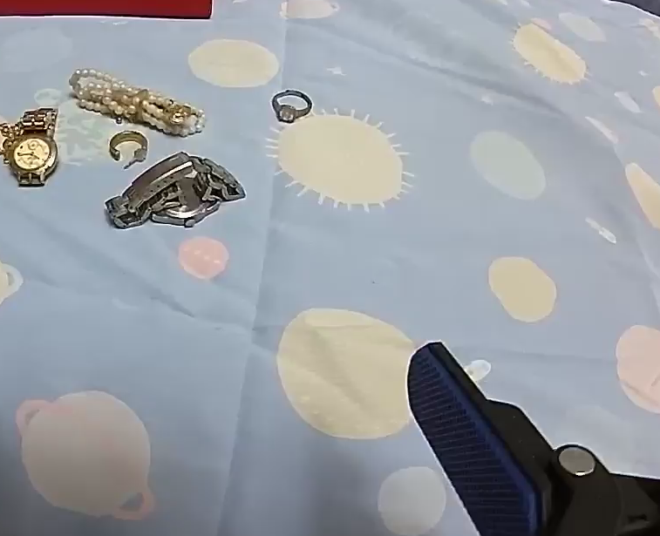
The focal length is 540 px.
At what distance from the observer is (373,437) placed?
0.580ft

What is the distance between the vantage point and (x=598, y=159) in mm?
296

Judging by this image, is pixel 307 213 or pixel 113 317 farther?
pixel 307 213

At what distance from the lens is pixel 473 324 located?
0.21 metres

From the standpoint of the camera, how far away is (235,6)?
12.27 inches

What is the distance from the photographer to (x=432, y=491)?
0.17 meters

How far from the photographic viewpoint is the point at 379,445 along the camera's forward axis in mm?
176

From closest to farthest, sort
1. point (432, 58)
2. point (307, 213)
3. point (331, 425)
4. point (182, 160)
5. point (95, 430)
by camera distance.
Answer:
point (95, 430) → point (331, 425) → point (182, 160) → point (307, 213) → point (432, 58)

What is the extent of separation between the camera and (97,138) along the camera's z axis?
0.22 m

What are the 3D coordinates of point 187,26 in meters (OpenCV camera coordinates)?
(-0.081, -0.144, 0.288)

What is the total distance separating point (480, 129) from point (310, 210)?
0.403 feet

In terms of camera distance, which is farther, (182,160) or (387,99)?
(387,99)

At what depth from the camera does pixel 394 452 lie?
0.575ft

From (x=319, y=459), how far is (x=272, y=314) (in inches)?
2.22

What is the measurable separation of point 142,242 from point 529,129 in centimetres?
22.8

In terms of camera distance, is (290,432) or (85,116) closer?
(290,432)

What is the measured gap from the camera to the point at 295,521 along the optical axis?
0.509 feet

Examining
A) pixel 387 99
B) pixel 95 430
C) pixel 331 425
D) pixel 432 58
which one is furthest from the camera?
pixel 432 58

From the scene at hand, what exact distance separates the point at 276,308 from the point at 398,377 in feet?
0.17

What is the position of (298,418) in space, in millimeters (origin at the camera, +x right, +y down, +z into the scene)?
(-9, 50, 175)

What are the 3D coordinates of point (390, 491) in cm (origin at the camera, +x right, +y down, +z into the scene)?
(2.3, 7.3, 16.7)

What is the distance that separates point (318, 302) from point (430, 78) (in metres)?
0.17

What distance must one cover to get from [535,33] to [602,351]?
0.26m
